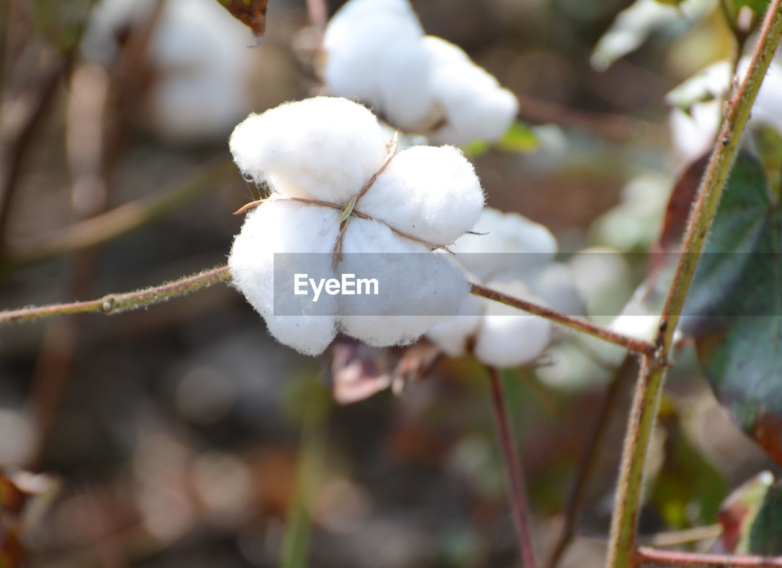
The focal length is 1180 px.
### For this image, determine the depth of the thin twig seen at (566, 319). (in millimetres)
about 303 millimetres

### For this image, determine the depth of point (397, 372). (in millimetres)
about 385 millimetres

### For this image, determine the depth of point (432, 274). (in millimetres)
about 284 millimetres

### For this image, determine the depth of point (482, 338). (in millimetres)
about 365 millimetres

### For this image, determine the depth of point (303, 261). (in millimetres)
about 277 millimetres

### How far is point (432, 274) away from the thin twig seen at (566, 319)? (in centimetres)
about 4.2 centimetres

